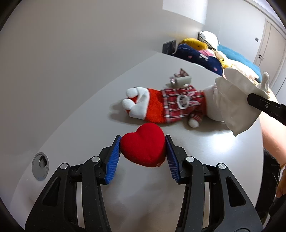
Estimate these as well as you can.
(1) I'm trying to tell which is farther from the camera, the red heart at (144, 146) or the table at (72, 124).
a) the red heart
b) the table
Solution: b
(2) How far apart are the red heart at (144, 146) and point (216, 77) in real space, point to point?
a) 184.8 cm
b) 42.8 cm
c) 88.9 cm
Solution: b
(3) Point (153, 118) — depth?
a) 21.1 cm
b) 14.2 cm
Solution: a
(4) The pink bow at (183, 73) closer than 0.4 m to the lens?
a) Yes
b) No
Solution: a
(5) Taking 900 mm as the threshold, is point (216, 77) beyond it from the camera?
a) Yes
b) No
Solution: b
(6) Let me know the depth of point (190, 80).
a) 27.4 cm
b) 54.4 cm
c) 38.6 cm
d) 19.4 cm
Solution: a
